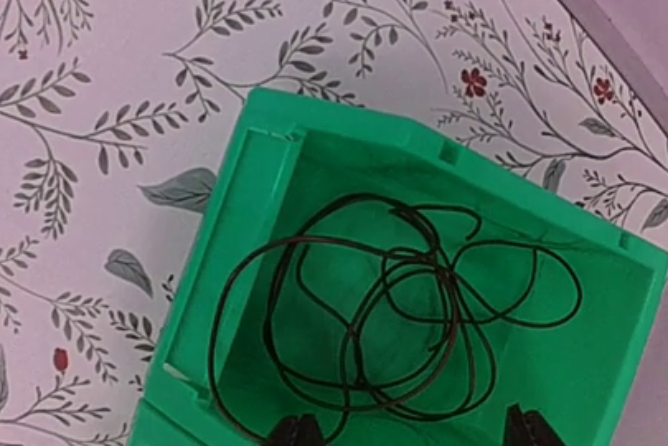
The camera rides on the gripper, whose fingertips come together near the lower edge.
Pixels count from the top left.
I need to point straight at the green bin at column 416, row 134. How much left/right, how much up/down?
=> 0.004 m to the right, then 0.020 m up
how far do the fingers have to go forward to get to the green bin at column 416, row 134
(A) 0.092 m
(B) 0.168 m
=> (A) 0.092 m
